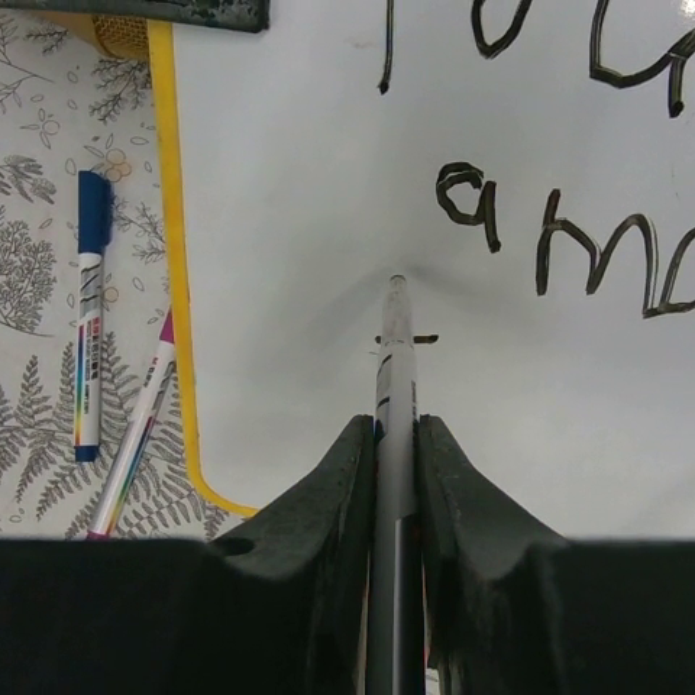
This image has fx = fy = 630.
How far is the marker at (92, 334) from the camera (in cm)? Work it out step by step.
Real size ≈ 13.9 cm
Endpoints: (90, 461), (95, 174)
Apparent size = √((95 − 90)² + (461 − 174)²) = 287 px
Distance from the camera = focal length × real size ÷ apparent size = 630 × 13.9 ÷ 287 = 30.5 cm
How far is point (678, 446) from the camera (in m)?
0.226
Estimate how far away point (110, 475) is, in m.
0.288
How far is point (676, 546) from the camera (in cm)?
3.4
